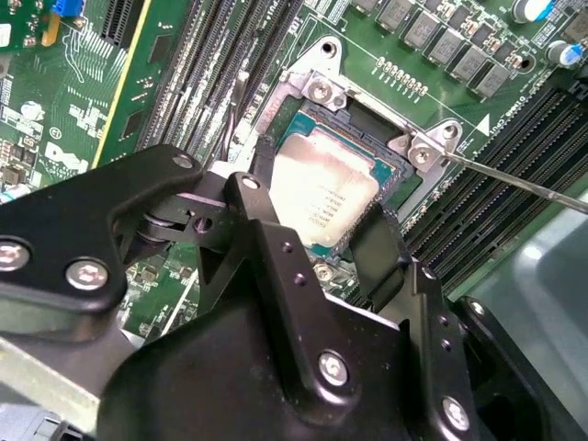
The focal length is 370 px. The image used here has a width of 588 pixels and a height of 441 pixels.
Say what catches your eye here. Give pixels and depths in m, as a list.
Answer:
- socket (323,84): 0.130 m
- cpu (316,179): 0.146 m

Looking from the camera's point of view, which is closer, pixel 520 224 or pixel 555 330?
pixel 555 330

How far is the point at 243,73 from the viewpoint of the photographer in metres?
0.135

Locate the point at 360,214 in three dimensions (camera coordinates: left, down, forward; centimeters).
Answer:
(-2.9, -0.2, 15.5)

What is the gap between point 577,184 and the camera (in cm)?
14.4

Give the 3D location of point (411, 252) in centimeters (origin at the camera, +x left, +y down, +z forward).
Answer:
(-5.5, 1.6, 16.9)

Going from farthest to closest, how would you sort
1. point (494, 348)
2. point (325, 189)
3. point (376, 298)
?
point (325, 189) > point (376, 298) > point (494, 348)

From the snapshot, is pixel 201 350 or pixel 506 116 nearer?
pixel 201 350

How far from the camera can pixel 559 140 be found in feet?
0.447

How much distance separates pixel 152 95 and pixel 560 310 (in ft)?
0.572

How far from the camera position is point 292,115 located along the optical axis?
0.142m

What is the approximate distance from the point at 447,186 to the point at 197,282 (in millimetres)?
131

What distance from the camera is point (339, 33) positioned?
0.127 meters

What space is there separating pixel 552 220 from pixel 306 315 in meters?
0.141

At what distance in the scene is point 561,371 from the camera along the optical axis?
0.410 ft

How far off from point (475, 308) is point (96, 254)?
0.104 m

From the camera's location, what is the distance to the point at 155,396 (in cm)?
5.1

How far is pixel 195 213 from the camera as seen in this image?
10.3 centimetres
